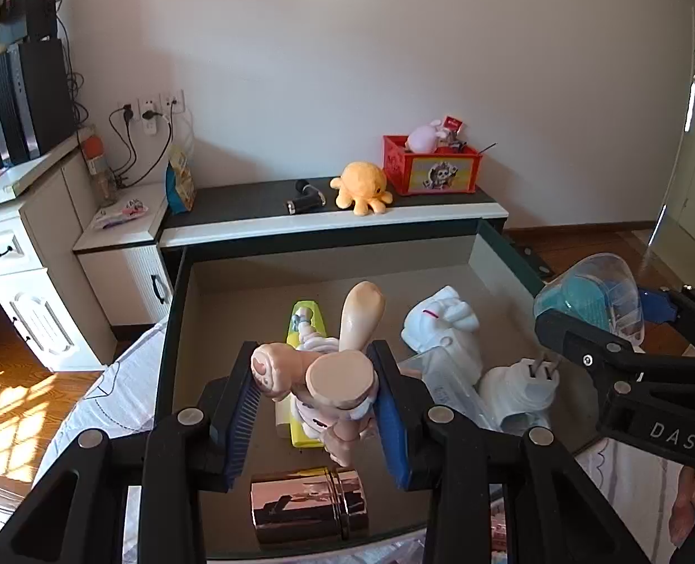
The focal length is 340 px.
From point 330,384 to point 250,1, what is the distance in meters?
1.217

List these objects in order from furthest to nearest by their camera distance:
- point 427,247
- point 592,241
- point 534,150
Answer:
point 592,241 → point 534,150 → point 427,247

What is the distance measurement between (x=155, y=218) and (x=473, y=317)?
3.217 feet

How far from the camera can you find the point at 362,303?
136mm

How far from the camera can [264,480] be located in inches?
5.69

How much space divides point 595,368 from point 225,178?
50.56 inches

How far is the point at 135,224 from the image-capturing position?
0.888 m

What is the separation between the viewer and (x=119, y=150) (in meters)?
0.974

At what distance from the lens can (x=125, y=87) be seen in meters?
0.861

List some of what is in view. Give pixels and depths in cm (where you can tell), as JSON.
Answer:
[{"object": "rose-gold case", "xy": [308, 506], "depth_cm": 13.2}, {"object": "orange plush octopus", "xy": [364, 188], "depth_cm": 103.7}, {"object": "white plug adapter", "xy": [523, 389], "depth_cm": 17.5}, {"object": "low cabinet", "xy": [330, 224]}, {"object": "open box", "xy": [481, 258], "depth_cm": 32.7}, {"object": "red crate", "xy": [431, 165], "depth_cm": 113.4}]

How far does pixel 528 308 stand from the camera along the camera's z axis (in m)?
0.263

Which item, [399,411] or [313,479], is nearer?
[399,411]

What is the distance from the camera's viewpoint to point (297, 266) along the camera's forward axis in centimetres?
29.8

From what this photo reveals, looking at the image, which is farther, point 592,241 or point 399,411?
point 592,241

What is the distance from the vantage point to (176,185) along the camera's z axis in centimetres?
96.8

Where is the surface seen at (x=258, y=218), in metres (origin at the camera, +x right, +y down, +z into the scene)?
(-0.272, -0.194, 1.014)

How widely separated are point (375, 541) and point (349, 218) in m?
0.970

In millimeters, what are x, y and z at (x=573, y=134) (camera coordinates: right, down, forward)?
(1234, -752, 1420)
